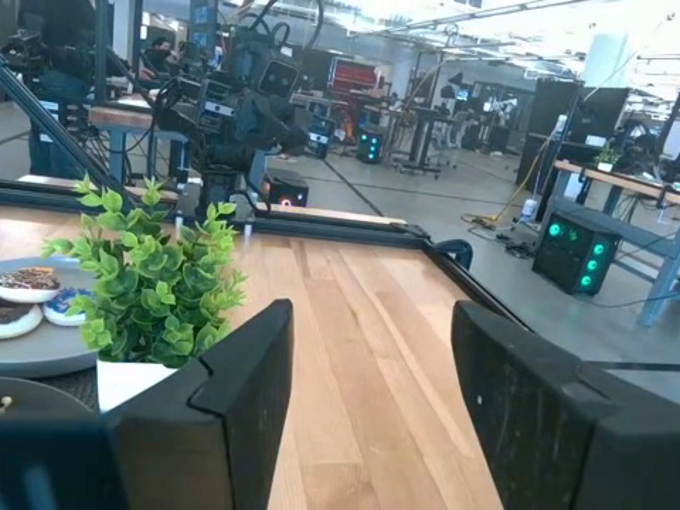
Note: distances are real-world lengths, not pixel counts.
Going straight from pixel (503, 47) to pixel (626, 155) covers 1.69 m.
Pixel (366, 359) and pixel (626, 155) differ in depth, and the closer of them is pixel (366, 359).
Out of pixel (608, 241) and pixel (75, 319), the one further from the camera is pixel (608, 241).
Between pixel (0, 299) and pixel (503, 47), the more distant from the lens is pixel (503, 47).
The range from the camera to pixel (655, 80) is 3.76 m.
